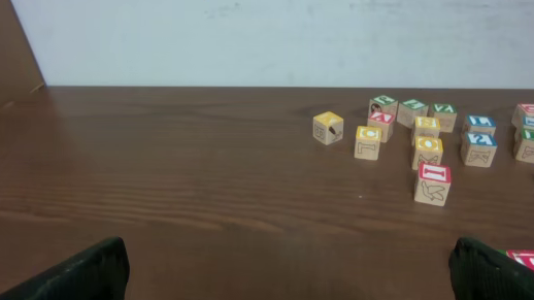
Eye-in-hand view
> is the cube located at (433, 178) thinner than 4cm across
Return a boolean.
true
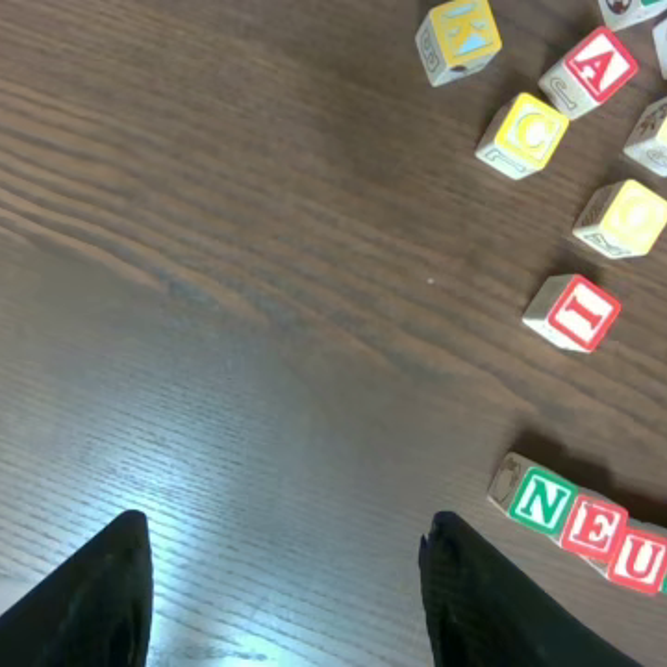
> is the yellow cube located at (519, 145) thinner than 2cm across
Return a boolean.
false
